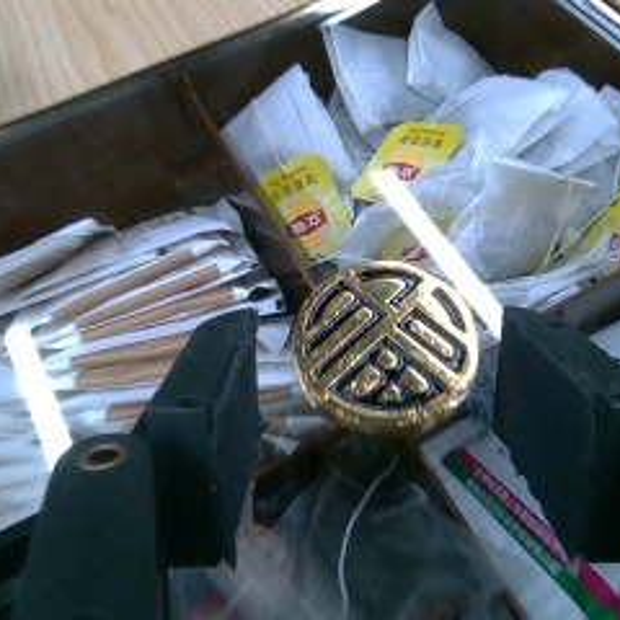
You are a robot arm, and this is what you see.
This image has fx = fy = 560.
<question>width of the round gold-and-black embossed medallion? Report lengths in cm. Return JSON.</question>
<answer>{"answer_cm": 3.0}</answer>
